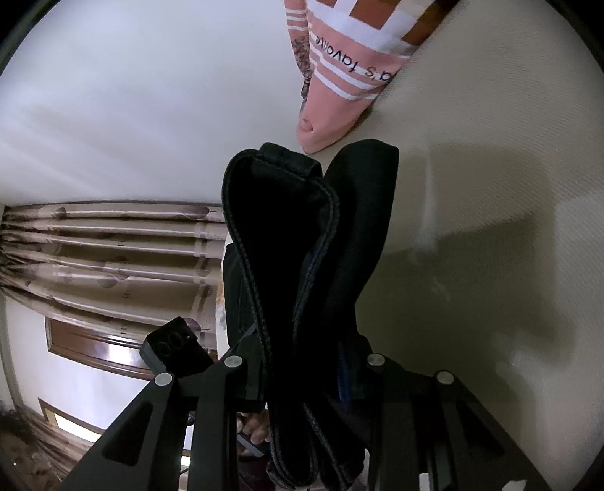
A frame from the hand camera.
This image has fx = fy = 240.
Q1. Depth of the pillow at (341, 65) from the viewer in cm?
A1. 19.1 cm

Q2. Depth of the bed at (494, 187) from the viewer in cm?
A2. 10.7 cm

Q3. the depth at the pants at (303, 245) in cm?
A3. 10.1 cm

Q4. Could you tell me how far apart the bed at (494, 187) and the point at (381, 371) really are in cm?
A4. 12.9 cm

Q5. the point at (208, 191) vs the point at (409, 184), which is further away
A5. the point at (208, 191)

